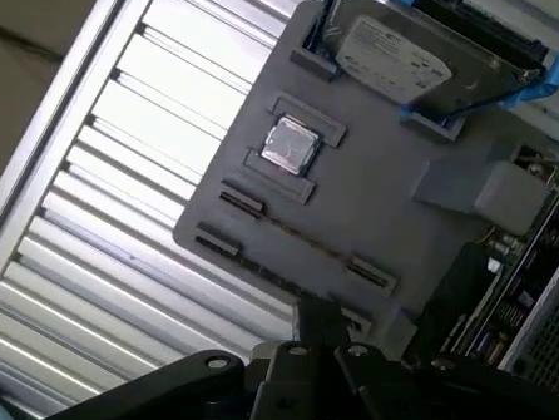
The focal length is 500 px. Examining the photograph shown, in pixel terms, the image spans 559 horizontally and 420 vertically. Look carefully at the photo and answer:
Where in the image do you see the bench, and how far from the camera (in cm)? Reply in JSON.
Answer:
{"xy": [132, 126], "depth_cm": 37.0}

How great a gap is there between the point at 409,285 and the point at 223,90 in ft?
0.662

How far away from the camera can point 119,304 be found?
1.261ft

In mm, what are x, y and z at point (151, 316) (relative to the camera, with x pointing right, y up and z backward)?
(-99, -81, -385)

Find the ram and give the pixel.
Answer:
(513,270)

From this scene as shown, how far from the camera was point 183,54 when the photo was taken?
367 mm

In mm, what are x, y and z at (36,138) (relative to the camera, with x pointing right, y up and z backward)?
(-181, 53, -366)

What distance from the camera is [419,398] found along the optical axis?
9.1cm

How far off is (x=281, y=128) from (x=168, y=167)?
3.63 inches

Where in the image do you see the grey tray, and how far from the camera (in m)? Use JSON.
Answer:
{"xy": [381, 189], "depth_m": 0.369}

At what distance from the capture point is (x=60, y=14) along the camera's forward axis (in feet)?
3.625

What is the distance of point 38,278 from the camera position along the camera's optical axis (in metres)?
0.382

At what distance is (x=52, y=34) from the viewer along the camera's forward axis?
3.642 ft

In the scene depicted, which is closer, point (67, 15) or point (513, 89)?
point (513, 89)

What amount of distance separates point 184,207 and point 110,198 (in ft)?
0.191

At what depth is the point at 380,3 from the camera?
0.219 metres

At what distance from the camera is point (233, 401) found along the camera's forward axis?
0.356 ft

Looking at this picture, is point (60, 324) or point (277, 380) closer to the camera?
point (277, 380)

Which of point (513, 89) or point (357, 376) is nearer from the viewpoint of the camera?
point (357, 376)

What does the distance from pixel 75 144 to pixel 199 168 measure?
0.315 feet
